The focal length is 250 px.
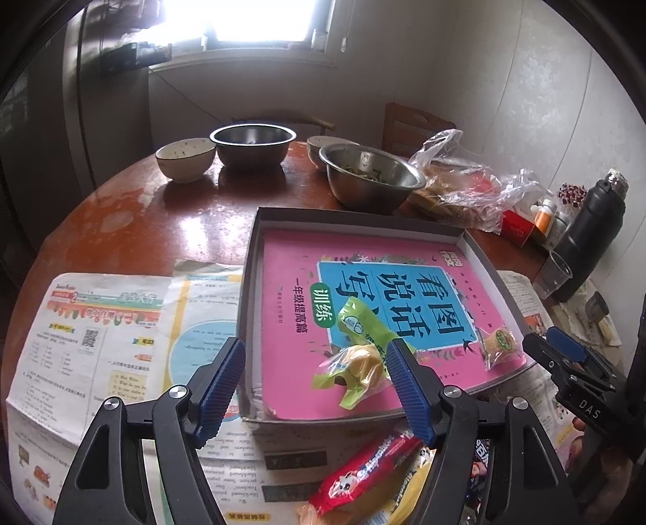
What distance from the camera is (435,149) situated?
1.022 feet

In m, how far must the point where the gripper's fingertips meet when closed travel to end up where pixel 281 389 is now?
0.066

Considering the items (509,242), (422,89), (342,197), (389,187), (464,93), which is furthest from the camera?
(422,89)

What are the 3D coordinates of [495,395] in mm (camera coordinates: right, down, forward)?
(188, 126, 192)

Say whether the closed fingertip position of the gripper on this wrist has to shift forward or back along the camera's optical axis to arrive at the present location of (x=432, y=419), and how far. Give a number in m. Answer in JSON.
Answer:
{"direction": "back", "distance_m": 0.068}

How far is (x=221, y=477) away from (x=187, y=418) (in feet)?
0.365

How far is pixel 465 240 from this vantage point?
329mm

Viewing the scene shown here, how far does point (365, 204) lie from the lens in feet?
1.143

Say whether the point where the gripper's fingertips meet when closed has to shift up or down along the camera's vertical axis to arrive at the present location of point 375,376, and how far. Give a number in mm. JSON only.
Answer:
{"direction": "down", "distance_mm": 35}

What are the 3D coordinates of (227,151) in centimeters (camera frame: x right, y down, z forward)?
(-15.5, -21.6, 37.2)

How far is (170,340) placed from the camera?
0.186m

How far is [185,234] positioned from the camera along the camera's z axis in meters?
0.284

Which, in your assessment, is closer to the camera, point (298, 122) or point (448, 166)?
point (448, 166)

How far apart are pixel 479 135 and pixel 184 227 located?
1.263 metres

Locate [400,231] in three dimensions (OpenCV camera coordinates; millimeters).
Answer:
(112, -61, 321)

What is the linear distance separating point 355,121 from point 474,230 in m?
1.048

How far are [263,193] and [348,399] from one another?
0.327 m

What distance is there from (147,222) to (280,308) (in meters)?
0.245

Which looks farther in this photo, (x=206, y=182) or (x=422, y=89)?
(x=422, y=89)

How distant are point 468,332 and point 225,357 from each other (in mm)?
247

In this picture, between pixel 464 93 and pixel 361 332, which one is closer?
pixel 361 332

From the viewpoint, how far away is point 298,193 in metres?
0.392

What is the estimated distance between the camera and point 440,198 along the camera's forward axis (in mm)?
372

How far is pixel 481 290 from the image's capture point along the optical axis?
0.284 meters

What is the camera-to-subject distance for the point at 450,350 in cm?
21.6

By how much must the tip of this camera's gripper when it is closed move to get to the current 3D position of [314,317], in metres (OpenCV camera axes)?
(-0.003, 0.001, 0.089)

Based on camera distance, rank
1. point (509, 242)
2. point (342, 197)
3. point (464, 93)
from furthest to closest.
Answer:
point (464, 93)
point (509, 242)
point (342, 197)
